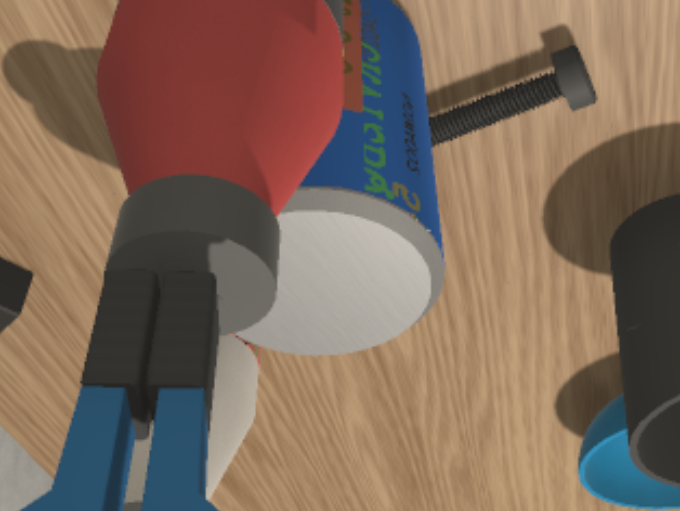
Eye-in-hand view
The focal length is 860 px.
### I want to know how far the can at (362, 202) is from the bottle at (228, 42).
I'd say 7.2 cm.

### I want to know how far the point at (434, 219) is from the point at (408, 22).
I'd say 9.0 cm.

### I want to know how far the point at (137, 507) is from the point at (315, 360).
I'd say 22.9 cm.

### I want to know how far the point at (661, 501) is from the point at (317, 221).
I'd say 38.4 cm.

